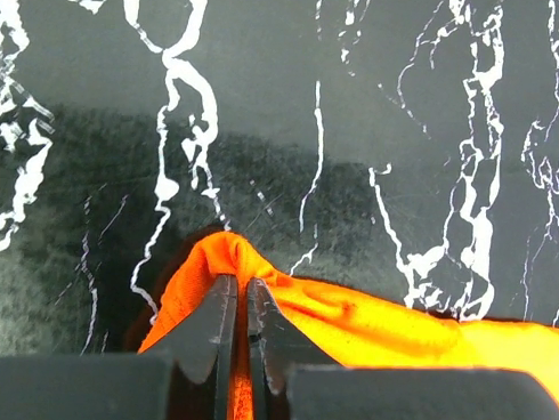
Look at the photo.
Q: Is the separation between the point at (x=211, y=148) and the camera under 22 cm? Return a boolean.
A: True
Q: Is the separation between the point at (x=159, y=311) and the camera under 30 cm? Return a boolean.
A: True
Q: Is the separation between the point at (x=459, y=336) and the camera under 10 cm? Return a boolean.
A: False
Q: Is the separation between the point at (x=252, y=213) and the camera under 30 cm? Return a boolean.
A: True
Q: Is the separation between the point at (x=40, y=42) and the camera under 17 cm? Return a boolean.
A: True
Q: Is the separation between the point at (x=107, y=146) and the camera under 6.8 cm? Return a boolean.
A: False
